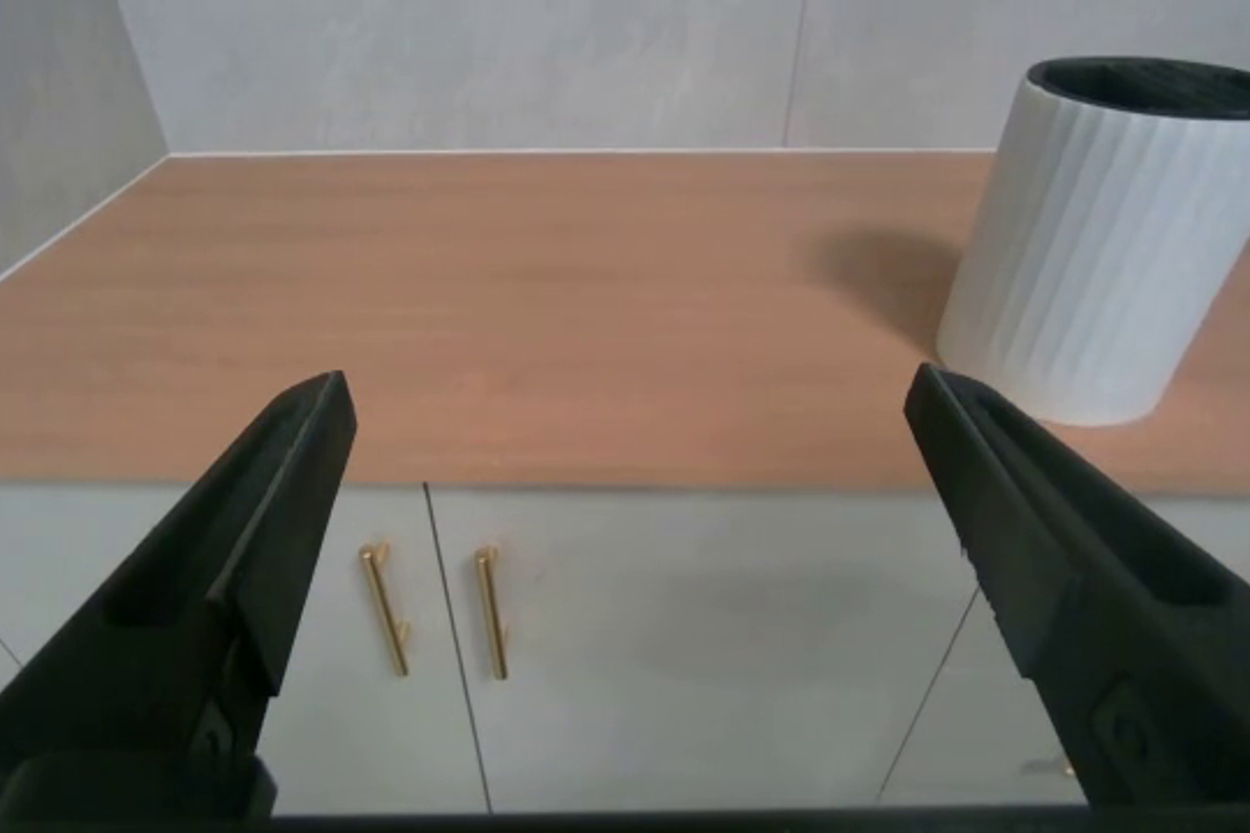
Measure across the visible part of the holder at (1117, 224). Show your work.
Actual size ~ 14.6 cm
Edges: (997, 160), (1223, 282)
Size in pixels = sqrt((1223 - 997)**2 + (282 - 160)**2) = 257 px
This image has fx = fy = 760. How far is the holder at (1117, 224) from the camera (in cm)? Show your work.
Depth = focal length * actual size / size in pixels = 760 * 14.6 / 257 = 43.2 cm
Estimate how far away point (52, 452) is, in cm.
49.7
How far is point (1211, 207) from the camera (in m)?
0.402
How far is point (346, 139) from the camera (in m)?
0.959
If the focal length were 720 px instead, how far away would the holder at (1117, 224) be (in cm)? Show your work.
Depth = focal length * actual size / size in pixels = 720 * 14.6 / 257 = 40.9 cm
